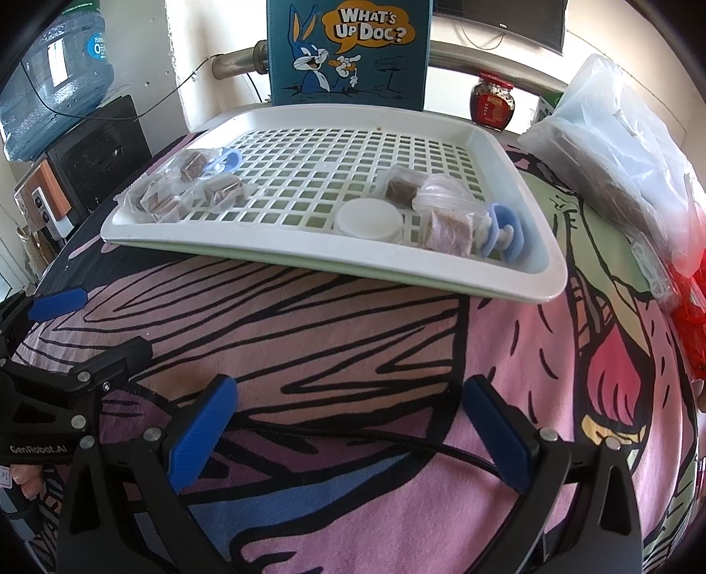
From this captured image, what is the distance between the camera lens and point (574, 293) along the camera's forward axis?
142mm

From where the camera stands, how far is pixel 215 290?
0.146m

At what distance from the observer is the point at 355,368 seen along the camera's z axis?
11.9 centimetres

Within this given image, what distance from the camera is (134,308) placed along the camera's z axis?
0.138m

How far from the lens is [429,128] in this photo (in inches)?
9.95

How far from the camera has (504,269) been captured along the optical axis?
107 millimetres

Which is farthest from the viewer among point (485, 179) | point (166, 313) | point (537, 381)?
point (485, 179)

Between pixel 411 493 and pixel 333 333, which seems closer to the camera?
pixel 411 493

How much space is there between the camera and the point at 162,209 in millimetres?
151

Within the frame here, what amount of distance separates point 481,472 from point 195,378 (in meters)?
0.139

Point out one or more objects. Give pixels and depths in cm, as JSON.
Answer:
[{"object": "cloth", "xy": [353, 336], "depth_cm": 12.9}]

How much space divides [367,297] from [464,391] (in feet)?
0.225

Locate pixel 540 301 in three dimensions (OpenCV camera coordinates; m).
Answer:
(0.086, 0.001, 0.100)

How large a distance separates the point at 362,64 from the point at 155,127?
415mm

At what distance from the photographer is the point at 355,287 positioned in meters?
0.147

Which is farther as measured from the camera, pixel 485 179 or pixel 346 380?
pixel 485 179

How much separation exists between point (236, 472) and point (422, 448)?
0.258ft

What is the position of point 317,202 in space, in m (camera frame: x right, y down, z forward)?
(-0.022, -0.065, 0.174)
